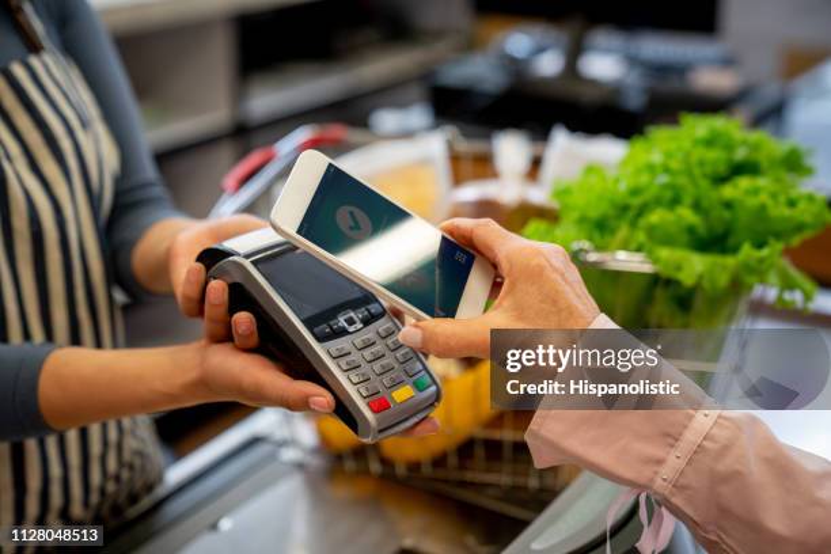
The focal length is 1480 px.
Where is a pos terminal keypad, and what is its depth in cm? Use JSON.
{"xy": [375, 357], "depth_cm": 84.7}
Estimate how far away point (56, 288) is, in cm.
107.9
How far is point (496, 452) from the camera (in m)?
1.070
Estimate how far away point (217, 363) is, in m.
0.880
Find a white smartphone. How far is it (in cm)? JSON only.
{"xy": [380, 243], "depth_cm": 83.7}
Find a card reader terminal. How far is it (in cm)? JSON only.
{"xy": [326, 331], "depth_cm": 83.9}
